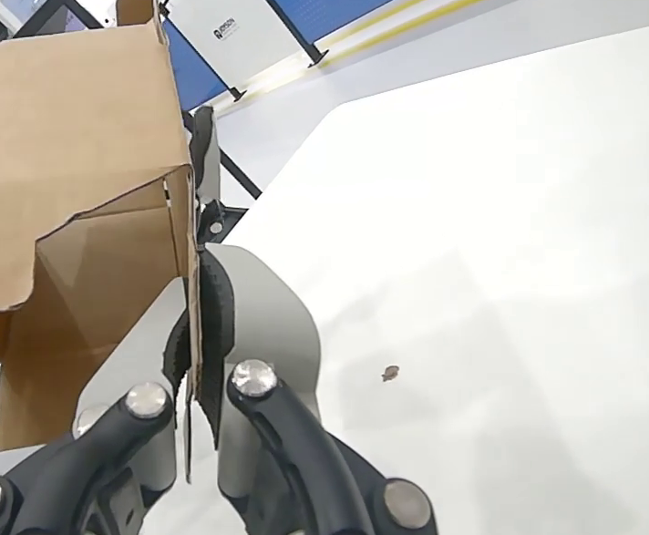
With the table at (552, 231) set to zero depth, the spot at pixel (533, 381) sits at -2.2 inches.
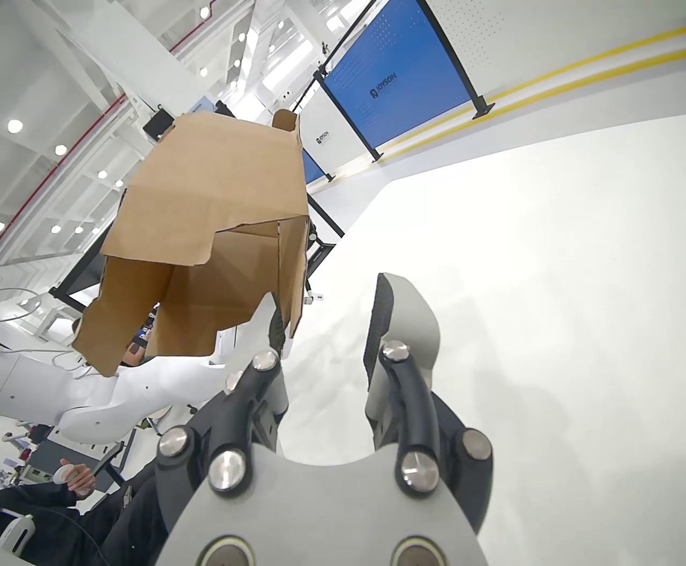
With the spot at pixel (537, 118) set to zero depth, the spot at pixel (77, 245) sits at 113.9 inches.
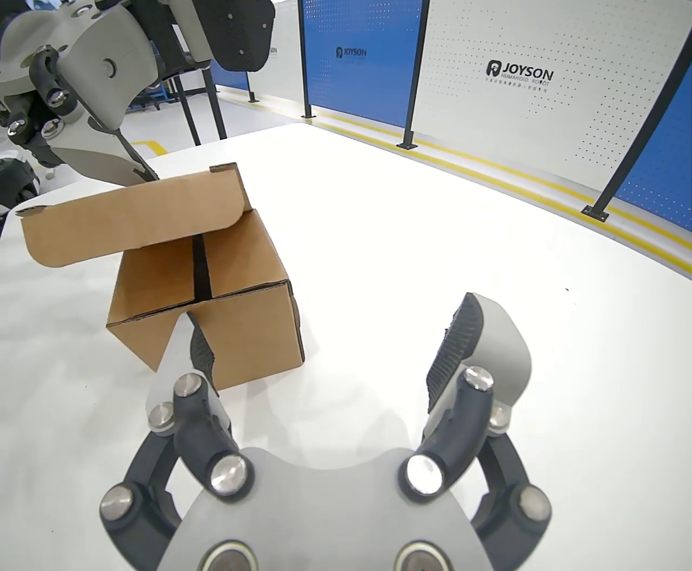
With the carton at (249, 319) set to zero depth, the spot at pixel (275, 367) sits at 1.7 inches.
